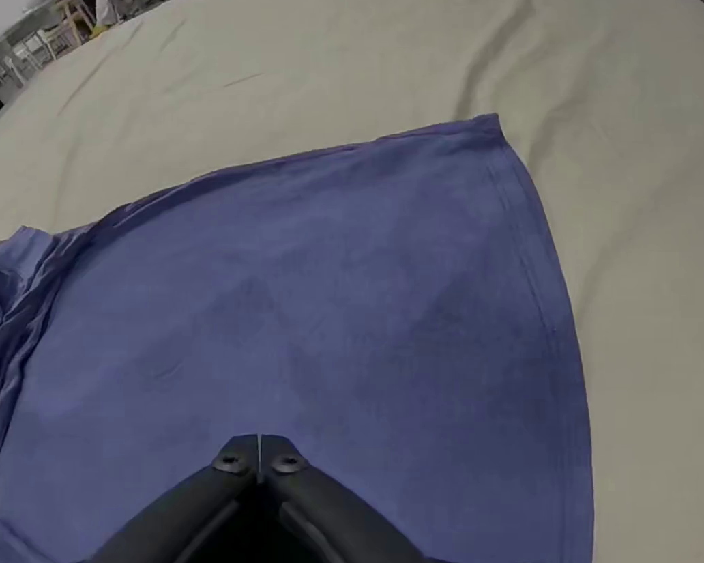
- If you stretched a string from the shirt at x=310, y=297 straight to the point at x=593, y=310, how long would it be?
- About 6.7 inches.
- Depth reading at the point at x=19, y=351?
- About 9.7 inches.
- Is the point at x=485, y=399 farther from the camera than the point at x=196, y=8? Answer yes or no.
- No.
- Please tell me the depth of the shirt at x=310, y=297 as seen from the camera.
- About 9.3 inches.
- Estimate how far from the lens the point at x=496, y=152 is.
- About 10.8 inches.
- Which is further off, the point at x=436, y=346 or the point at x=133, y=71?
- The point at x=133, y=71.
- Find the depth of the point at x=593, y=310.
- About 7.9 inches.
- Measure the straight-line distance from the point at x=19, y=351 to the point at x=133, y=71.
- About 22.9 inches.
